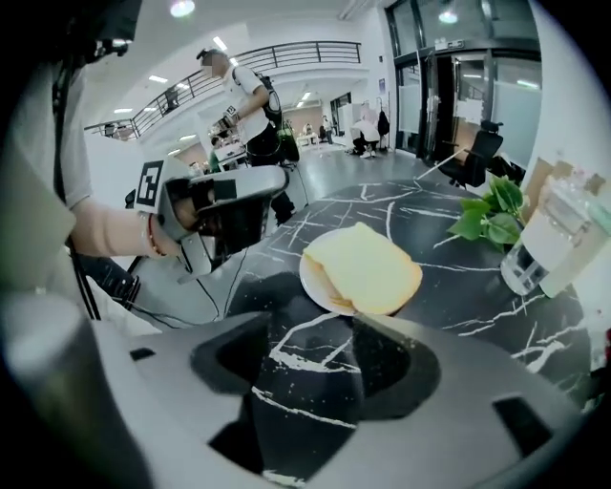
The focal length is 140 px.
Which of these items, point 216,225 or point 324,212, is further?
point 324,212

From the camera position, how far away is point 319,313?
0.549ft

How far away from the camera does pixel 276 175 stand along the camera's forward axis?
0.468 feet

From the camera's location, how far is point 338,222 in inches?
11.62

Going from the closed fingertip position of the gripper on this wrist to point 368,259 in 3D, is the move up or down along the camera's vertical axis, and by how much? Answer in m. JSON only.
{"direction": "up", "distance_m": 0.029}

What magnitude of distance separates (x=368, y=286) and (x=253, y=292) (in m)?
0.165

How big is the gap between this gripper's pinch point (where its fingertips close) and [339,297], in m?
0.080

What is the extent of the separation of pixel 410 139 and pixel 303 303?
474.1cm

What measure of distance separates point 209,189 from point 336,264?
0.181 meters

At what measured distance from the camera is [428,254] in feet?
0.635

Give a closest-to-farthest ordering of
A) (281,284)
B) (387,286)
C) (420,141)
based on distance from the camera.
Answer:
(387,286), (281,284), (420,141)

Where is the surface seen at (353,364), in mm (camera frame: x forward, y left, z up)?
(119, -45, -124)

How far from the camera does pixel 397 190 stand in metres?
0.359

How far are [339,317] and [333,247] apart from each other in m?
0.103

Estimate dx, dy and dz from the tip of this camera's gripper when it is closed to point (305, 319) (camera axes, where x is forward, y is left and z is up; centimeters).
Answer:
(5.8, -0.2, -4.1)

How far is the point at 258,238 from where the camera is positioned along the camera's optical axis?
0.571 feet

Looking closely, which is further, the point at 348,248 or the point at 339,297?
the point at 348,248

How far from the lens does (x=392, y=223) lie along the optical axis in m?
0.264

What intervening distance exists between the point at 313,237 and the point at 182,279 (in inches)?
8.55

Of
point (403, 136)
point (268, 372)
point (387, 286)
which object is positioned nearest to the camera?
point (268, 372)

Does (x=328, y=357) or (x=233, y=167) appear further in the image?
(x=233, y=167)

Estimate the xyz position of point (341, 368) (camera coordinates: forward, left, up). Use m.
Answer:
(0.119, -0.032, -0.128)

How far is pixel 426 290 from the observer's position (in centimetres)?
15.5

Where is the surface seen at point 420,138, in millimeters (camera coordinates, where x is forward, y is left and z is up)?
(2480, -2638, 2503)

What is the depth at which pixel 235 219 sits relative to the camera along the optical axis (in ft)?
0.496

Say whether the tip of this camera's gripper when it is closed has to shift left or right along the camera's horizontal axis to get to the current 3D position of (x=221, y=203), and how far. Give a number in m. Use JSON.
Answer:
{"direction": "left", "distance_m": 0.081}

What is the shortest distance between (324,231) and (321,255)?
0.079 meters
